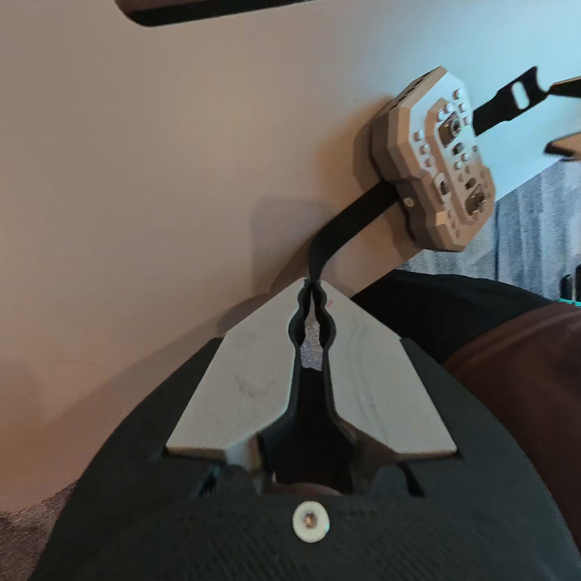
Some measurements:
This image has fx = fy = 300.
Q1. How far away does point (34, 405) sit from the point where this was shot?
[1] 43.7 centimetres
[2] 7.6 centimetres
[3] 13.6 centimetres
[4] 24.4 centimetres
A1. 3

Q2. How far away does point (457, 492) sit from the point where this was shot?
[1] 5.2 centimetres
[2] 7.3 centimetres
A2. 1

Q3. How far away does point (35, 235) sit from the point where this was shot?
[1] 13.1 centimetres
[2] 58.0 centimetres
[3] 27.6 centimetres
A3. 1

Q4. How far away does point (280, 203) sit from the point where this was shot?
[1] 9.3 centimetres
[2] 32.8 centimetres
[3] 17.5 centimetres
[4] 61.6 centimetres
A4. 3

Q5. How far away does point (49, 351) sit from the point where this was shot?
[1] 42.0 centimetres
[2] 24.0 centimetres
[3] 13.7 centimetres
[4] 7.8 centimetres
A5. 3

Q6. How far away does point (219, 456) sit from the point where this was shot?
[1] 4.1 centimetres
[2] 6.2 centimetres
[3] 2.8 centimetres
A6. 2

